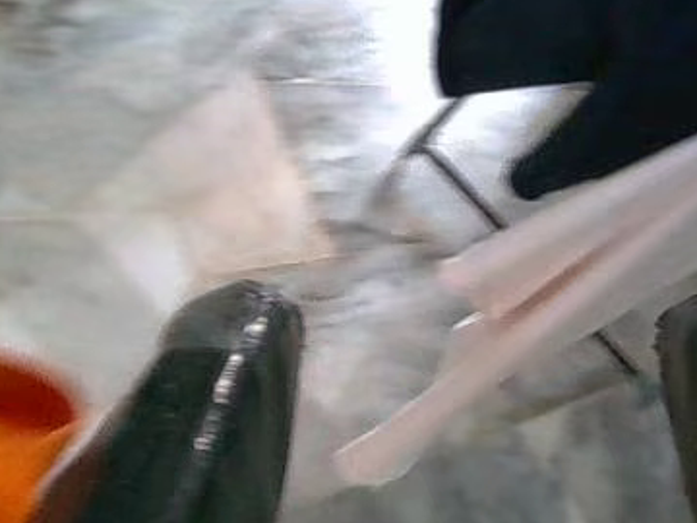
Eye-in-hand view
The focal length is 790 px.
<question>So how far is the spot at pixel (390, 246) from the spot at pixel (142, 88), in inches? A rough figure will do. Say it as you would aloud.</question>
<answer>Sixteen inches.</answer>
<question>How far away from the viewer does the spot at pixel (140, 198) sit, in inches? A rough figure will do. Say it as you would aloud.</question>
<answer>Forty inches.</answer>
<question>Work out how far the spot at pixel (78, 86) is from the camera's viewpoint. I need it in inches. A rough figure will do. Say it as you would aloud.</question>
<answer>Forty-two inches.</answer>
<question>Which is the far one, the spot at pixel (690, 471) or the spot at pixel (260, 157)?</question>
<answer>The spot at pixel (260, 157).</answer>
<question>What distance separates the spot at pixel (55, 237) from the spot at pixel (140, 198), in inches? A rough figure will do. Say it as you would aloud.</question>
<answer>Five inches.</answer>
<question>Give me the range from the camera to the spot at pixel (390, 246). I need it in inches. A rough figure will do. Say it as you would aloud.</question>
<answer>Forty-six inches.</answer>
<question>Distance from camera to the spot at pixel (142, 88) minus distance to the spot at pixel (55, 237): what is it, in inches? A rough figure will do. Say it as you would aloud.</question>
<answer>Six inches.</answer>
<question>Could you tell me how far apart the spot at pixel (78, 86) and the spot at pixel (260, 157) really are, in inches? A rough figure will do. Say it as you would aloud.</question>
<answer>Ten inches.</answer>
